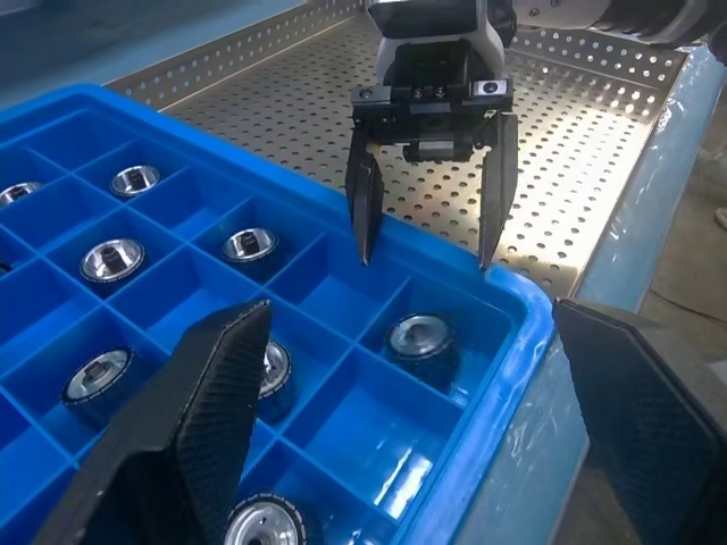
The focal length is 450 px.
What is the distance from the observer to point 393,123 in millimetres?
226

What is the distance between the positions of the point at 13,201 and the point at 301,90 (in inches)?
11.11

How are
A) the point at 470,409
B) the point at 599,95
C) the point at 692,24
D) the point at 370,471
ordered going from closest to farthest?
the point at 470,409 < the point at 370,471 < the point at 692,24 < the point at 599,95

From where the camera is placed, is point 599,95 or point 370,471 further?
point 599,95

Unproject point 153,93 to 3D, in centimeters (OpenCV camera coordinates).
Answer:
(-19.9, -17.5, 42.0)

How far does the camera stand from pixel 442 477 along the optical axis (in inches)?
5.97

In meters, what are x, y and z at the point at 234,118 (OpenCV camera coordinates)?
(-0.121, -0.150, 0.419)

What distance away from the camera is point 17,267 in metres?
0.233

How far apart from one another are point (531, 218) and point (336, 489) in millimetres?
238

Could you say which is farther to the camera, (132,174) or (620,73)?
(620,73)

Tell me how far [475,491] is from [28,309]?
0.247m

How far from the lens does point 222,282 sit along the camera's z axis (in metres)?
0.247

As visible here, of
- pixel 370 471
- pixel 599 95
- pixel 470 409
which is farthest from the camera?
pixel 599 95

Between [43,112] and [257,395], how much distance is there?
0.326 m

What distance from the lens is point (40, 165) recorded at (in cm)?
30.4

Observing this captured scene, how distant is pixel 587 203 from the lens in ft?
1.098

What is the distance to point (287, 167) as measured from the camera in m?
0.363

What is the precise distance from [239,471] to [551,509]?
0.157 metres

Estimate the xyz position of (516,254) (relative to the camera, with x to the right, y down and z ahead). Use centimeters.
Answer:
(10.3, -1.4, 29.5)

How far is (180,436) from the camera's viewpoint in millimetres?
60

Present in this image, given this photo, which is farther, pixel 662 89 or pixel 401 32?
pixel 662 89

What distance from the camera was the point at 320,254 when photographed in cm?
25.5

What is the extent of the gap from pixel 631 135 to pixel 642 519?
0.423m
